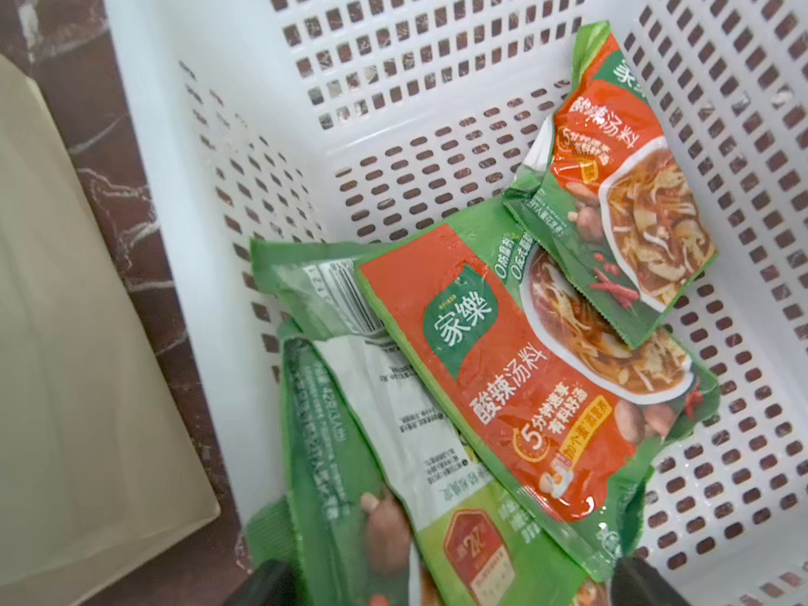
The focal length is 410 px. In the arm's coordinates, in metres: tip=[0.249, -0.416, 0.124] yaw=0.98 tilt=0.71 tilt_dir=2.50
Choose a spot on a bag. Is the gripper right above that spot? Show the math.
Bag: pixel (599, 196)
Spot straight below the gripper: (449, 558)
Gap right in the picture ≈ 0.081 m
Gap up in the picture ≈ 0.147 m
Picture right, in the arm's axes = (cos(yaw), sin(yaw)) = (cos(0.98), sin(0.98)) = (0.557, 0.830)
Picture up, in the arm's axes = (-sin(yaw), cos(yaw)) = (-0.830, 0.557)
Move = gap right × picture right + gap up × picture up = 0.081 × (0.557, 0.830) + 0.147 × (-0.830, 0.557) = (-0.077, 0.149) m
Target = tip + move = (0.249, -0.416) + (-0.077, 0.149) = (0.172, -0.267) m
Distance to move = √((-0.077)² + 0.149²) = 0.168 m
Lined up (within 0.02 m)? 0.168 ≥ 0.02, so no
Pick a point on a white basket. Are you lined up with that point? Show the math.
White basket: pixel (337, 110)
Spot straight below the gripper: (449, 558)
Gap right in the picture ≈ -0.058 m
Gap up in the picture ≈ 0.196 m
Picture right, in the arm's axes = (cos(yaw), sin(yaw)) = (cos(0.98), sin(0.98)) = (0.557, 0.830)
Picture up, in the arm's axes = (-sin(yaw), cos(yaw)) = (-0.830, 0.557)
Move = gap right × picture right + gap up × picture up = -0.058 × (0.557, 0.830) + 0.196 × (-0.830, 0.557) = (-0.195, 0.061) m
Target = tip + move = (0.249, -0.416) + (-0.195, 0.061) = (0.054, -0.355) m
Distance to move = √((-0.195)² + 0.061²) = 0.204 m
Lined up (within 0.02 m)? 0.204 ≥ 0.02, so no
